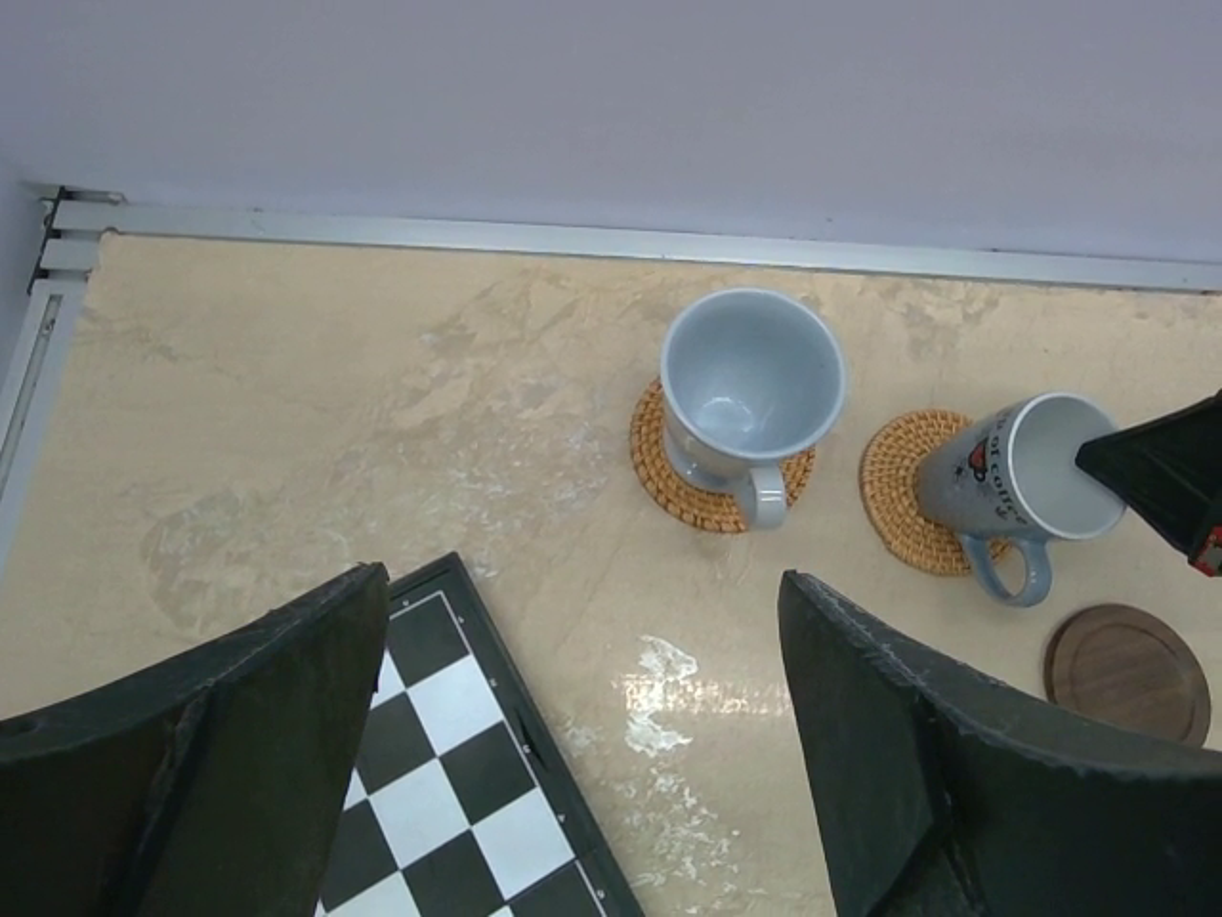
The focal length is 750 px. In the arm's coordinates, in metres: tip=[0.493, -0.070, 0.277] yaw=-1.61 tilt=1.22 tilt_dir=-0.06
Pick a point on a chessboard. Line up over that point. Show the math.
Chessboard: at (464, 822)
Spot straight below the gripper: (579, 691)
Error right in the image ≈ -0.053 m
Error up in the image ≈ -0.060 m
Image right, in the arm's axes = (cos(yaw), sin(yaw)) = (cos(-1.61), sin(-1.61)) = (-0.039, -0.999)
Image up, in the arm's axes = (-sin(yaw), cos(yaw)) = (0.999, -0.039)
Move = error right · image right + error up · image up = -0.053 · (-0.039, -0.999) + (-0.060) · (0.999, -0.039) = (-0.058, 0.055) m
Target = tip + move = (0.493, -0.070) + (-0.058, 0.055) = (0.435, -0.015) m
Length of the move = √((-0.058)² + 0.055²) = 0.080 m
Lined up before moving (within 0.02 m)? 0.080 ≥ 0.02, so no
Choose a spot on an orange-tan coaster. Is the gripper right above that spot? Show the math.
Orange-tan coaster: at (927, 545)
Spot straight below the gripper: (579, 691)
Error right in the image ≈ 0.194 m
Error up in the image ≈ 0.079 m
Image right, in the arm's axes = (cos(yaw), sin(yaw)) = (cos(-1.61), sin(-1.61)) = (-0.039, -0.999)
Image up, in the arm's axes = (-sin(yaw), cos(yaw)) = (0.999, -0.039)
Move = error right · image right + error up · image up = 0.194 · (-0.039, -0.999) + 0.079 · (0.999, -0.039) = (0.071, -0.197) m
Target = tip + move = (0.493, -0.070) + (0.071, -0.197) = (0.564, -0.267) m
Length of the move = √(0.071² + (-0.197)²) = 0.209 m
Lined up (within 0.02 m)? 0.209 ≥ 0.02, so no
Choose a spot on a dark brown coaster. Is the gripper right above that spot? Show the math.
Dark brown coaster: at (1121, 669)
Spot straight below the gripper: (579, 691)
Error right in the image ≈ 0.295 m
Error up in the image ≈ 0.011 m
Image right, in the arm's axes = (cos(yaw), sin(yaw)) = (cos(-1.61), sin(-1.61)) = (-0.039, -0.999)
Image up, in the arm's axes = (-sin(yaw), cos(yaw)) = (0.999, -0.039)
Move = error right · image right + error up · image up = 0.295 · (-0.039, -0.999) + 0.011 · (0.999, -0.039) = (-0.001, -0.295) m
Target = tip + move = (0.493, -0.070) + (-0.001, -0.295) = (0.492, -0.365) m
Length of the move = √((-0.001)² + (-0.295)²) = 0.295 m
Lined up (within 0.02 m)? 0.295 ≥ 0.02, so no
